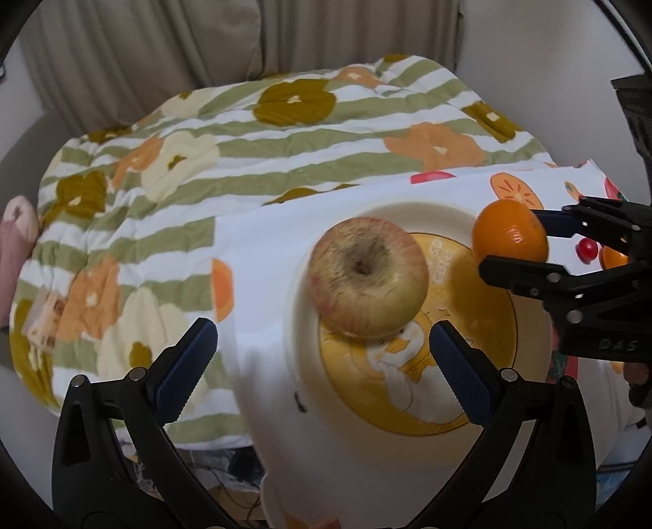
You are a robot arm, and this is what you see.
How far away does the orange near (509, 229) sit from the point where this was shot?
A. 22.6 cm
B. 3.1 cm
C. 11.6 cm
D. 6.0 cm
C.
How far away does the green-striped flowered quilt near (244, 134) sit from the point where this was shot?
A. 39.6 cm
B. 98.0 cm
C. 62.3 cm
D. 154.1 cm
C.
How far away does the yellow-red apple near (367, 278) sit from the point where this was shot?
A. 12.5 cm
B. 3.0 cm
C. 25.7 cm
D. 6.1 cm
A.
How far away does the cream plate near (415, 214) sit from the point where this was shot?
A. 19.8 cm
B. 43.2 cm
A.
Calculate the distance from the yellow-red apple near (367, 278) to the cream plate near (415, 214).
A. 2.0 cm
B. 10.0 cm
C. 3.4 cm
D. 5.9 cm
B.
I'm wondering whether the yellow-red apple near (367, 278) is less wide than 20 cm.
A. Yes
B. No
A.
